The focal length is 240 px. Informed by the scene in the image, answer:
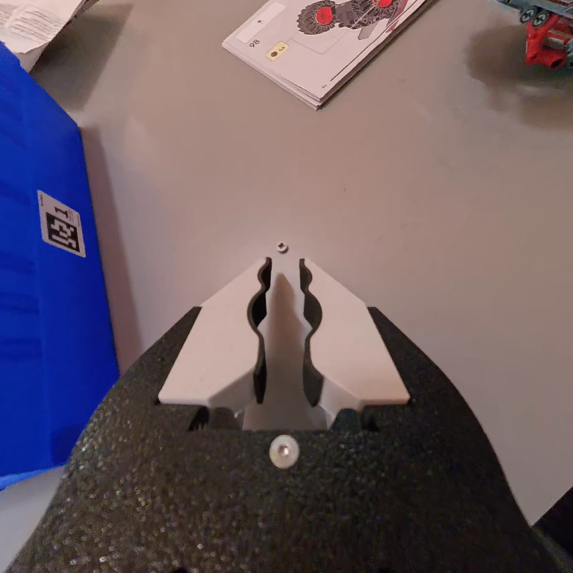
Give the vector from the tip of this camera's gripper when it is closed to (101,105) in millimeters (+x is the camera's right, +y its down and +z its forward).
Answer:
(-182, -163, 84)

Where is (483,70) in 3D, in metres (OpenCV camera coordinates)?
(0.149, -0.163, 0.181)

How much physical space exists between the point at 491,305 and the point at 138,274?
0.794 feet

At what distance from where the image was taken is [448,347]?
0.469ft

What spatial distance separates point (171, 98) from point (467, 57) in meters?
0.250

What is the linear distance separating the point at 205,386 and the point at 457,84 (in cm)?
26.3

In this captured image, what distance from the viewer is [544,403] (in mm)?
129

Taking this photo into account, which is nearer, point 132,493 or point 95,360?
point 132,493

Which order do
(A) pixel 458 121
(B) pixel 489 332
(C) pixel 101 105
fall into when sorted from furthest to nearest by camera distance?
(C) pixel 101 105
(A) pixel 458 121
(B) pixel 489 332

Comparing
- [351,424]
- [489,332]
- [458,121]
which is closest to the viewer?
[351,424]

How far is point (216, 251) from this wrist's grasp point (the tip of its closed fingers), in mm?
61

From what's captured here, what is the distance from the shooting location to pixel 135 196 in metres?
0.205

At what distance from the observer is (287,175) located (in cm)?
18.7

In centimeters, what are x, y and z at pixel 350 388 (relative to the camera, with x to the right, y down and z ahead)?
(1.8, 2.8, 6.7)

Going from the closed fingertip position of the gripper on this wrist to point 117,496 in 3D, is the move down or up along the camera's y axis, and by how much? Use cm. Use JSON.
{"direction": "down", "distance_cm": 5.3}

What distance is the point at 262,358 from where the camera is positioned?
75mm

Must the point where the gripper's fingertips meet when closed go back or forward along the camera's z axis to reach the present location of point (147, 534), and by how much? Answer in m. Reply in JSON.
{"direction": "back", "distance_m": 0.113}

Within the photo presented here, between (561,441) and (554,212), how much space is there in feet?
0.431

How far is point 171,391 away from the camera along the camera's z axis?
6.5 centimetres

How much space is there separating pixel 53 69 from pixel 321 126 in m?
0.308

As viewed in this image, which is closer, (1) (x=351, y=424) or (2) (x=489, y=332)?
(1) (x=351, y=424)

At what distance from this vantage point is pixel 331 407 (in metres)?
0.071

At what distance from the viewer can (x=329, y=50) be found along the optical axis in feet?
0.664

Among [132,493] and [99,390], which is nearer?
[132,493]

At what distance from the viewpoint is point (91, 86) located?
0.245m

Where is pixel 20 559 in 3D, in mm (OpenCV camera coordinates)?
(-45, 46, 41)

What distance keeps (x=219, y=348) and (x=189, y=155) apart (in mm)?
193
